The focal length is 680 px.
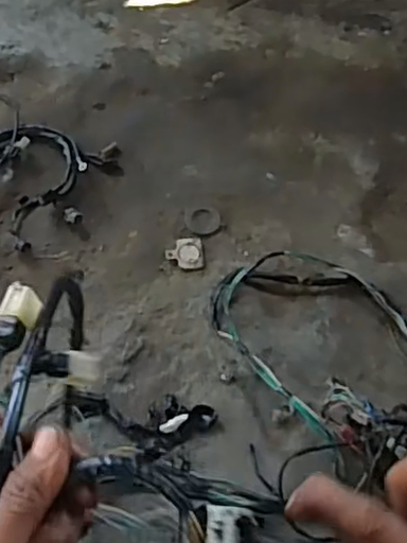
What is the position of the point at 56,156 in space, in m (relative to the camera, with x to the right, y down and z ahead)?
(-0.232, -0.181, 1.043)

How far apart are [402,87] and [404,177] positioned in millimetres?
203

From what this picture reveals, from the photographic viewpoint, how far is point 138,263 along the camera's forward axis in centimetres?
98.5

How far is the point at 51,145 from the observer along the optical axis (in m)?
1.051

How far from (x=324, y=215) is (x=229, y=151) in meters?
0.186

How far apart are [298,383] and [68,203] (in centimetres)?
42.5

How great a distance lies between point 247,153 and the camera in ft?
3.594

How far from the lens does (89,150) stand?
105.5cm

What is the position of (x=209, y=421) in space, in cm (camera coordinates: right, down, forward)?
(0.6, 18.5, 86.5)

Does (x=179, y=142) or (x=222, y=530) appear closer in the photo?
(x=222, y=530)

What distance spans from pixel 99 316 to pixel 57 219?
17.6 centimetres

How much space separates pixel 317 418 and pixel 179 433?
168mm

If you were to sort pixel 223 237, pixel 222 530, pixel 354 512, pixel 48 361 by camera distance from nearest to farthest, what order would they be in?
pixel 222 530, pixel 354 512, pixel 48 361, pixel 223 237

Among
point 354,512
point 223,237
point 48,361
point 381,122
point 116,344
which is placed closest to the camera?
point 354,512

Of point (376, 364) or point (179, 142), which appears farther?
point (179, 142)

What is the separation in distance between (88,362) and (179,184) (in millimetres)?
686

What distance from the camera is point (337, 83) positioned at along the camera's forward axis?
46.90 inches

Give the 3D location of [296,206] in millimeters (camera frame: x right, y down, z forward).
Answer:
(141, -101, 1042)

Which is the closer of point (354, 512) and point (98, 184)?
point (354, 512)

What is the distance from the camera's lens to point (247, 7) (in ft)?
4.107

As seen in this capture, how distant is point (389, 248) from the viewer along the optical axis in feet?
3.386

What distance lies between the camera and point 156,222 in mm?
1014

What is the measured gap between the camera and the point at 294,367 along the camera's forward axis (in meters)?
0.919
